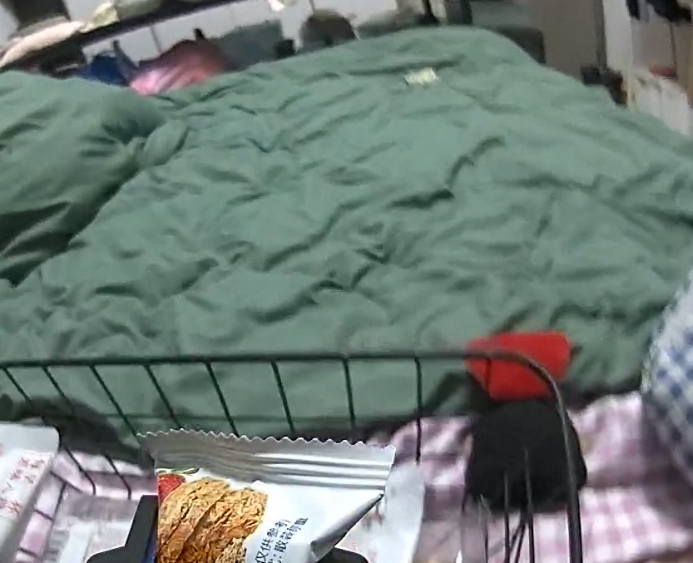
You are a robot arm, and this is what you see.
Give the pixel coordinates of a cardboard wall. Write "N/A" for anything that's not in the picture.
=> N/A
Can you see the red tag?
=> yes
